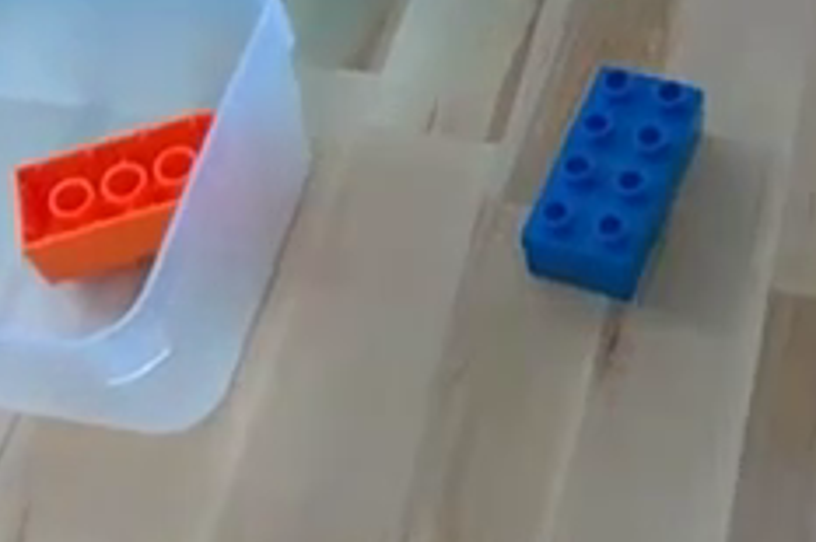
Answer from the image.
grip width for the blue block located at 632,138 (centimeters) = 3.4
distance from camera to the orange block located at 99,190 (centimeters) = 33.5
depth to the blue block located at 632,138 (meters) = 0.317
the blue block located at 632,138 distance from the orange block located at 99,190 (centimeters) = 15.7
